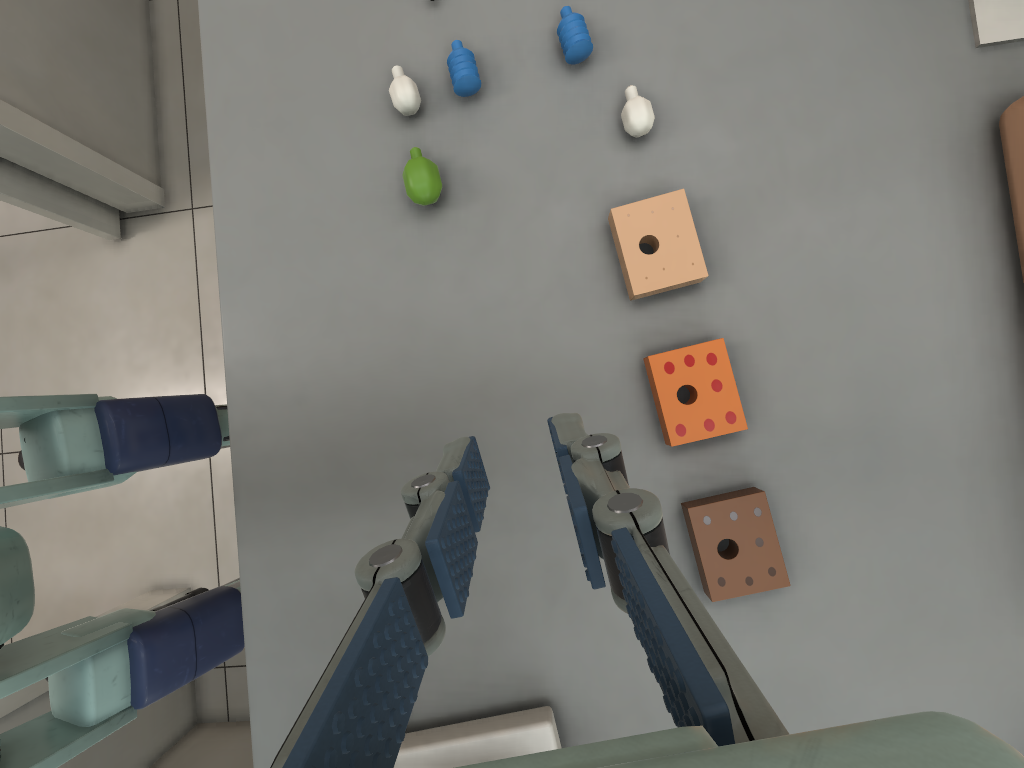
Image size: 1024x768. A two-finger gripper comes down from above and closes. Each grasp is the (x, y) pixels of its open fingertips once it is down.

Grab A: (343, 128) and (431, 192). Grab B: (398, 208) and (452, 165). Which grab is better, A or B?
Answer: B

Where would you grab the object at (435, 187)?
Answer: [[391, 188], [459, 176]]

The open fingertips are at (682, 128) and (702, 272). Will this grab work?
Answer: No

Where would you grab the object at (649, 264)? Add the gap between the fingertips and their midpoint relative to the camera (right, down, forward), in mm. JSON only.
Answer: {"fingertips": [[600, 262], [708, 233]], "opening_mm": 67, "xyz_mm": [87, -83, 277]}

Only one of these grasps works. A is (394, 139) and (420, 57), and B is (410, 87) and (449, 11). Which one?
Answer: A

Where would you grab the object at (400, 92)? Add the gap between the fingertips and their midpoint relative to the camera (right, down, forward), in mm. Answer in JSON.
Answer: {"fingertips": [[379, 99], [437, 95]], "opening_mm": 38, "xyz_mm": [-67, -185, 293]}

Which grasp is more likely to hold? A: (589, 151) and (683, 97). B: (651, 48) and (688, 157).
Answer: A

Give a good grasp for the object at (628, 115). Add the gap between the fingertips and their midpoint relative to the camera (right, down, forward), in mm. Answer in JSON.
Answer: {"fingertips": [[603, 126], [665, 106]], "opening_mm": 39, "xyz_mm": [75, -165, 281]}

